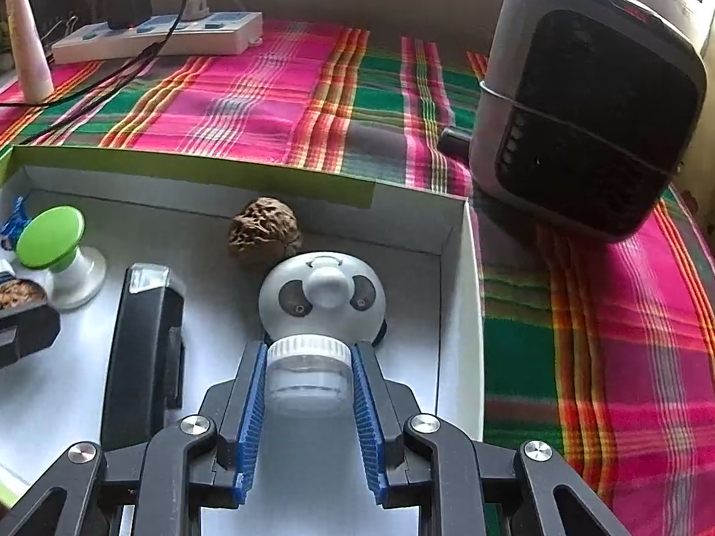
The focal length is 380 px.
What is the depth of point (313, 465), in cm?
10.8
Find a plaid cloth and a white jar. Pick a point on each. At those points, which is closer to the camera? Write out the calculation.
Plaid cloth: at (615, 357), depth ≈ 12.9 cm
White jar: at (308, 368), depth ≈ 10.4 cm
Comparison: 10.4 < 12.9
Closer to the camera: white jar
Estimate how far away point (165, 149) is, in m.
0.21
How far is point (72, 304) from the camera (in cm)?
13.9
